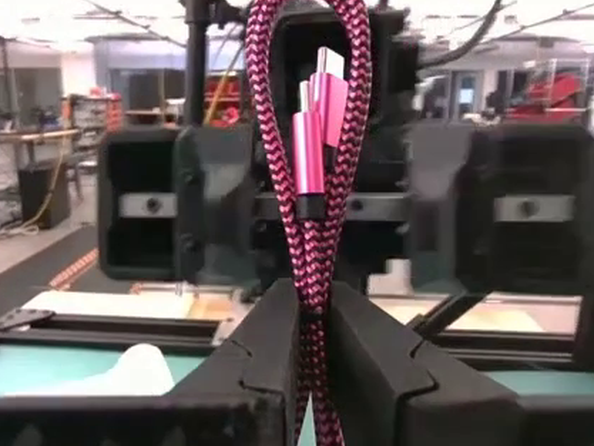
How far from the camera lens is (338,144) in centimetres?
10.7

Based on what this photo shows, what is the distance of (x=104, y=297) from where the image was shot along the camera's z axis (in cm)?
68.5

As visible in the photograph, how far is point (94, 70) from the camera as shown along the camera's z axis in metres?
4.900

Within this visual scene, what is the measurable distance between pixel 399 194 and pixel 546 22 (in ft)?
19.044

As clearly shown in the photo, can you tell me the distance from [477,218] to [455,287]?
0.024 metres

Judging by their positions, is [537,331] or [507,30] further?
[507,30]

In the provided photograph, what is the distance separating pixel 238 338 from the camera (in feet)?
0.247

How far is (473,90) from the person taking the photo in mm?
5043

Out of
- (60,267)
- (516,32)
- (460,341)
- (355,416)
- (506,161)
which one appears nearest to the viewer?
(355,416)

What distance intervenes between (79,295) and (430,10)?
15.892ft

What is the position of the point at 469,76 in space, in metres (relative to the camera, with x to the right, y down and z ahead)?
(1.835, -1.570, 5.010)

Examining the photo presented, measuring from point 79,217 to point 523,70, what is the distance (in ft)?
15.707

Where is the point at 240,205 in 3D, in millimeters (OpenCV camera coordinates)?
(-20, -6, 158)

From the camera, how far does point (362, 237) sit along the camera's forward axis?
0.588ft

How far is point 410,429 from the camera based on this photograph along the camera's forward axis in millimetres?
62

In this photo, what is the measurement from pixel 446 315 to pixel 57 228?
13.018ft

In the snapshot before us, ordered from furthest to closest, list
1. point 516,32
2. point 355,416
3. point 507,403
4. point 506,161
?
point 516,32, point 506,161, point 355,416, point 507,403

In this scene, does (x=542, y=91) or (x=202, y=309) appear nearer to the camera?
(x=202, y=309)

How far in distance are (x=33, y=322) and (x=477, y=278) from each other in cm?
61.3

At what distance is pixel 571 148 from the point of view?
15.9 centimetres

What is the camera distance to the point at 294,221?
0.352ft

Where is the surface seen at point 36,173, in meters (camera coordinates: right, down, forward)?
(-2.224, -0.425, 3.787)

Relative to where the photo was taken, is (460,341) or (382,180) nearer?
(382,180)
